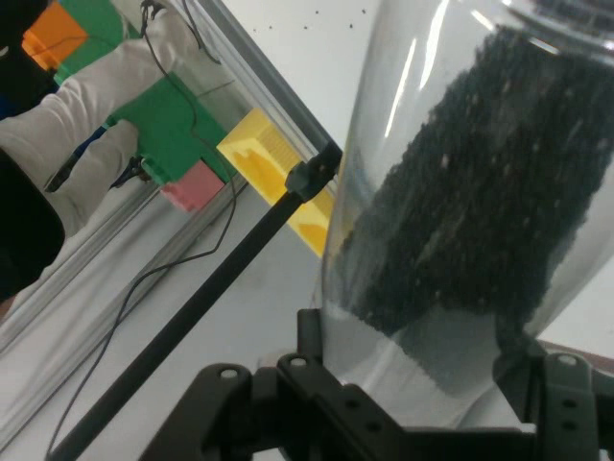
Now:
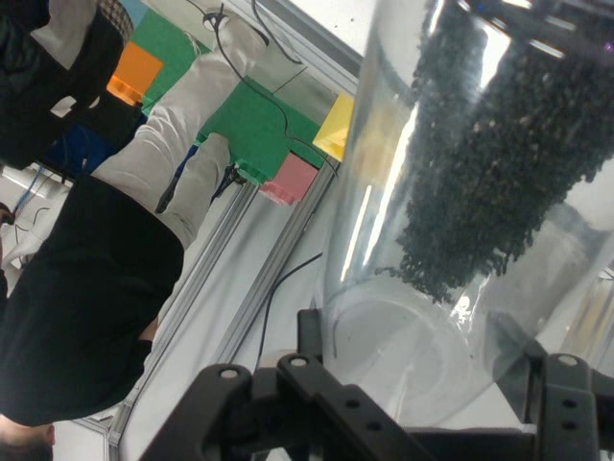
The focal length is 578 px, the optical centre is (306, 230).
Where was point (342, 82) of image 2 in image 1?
[256, 93]
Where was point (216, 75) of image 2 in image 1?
[140, 63]
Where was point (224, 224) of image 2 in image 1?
[116, 217]
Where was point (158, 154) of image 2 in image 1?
[61, 128]
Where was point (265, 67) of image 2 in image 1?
[193, 69]
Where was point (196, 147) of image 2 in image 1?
[103, 129]
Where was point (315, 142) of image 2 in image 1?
[221, 149]
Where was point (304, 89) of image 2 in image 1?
[228, 102]
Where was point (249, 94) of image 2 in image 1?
[171, 91]
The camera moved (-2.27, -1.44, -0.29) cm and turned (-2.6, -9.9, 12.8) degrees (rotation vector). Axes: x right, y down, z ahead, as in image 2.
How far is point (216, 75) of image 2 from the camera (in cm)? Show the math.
In image 1: (140, 63)
Lens distortion: small
Corrected for the turn = (140, 63) rotated by (2.6, 9.9, -12.8) degrees = (207, 71)
Parallax in x = 207 − 216 = -9 px, too small to triangulate
Estimated depth ≈ 184.2 cm
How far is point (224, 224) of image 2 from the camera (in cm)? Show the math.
In image 1: (116, 217)
Lens distortion: small
Corrected for the turn = (116, 217) rotated by (2.6, 9.9, -12.8) degrees = (220, 222)
Parallax in x = 220 − 224 = -4 px, too small to triangulate
Estimated depth ≈ 379.5 cm
